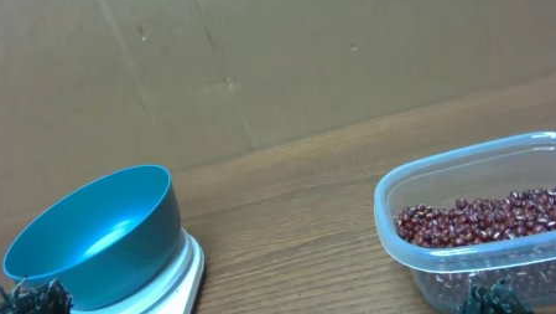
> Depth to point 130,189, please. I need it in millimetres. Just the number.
453
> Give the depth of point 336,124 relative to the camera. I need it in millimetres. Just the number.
624
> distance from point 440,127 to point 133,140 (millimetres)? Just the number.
479
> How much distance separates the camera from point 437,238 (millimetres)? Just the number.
289
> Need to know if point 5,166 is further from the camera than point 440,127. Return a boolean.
True
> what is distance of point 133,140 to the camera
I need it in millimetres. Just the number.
675
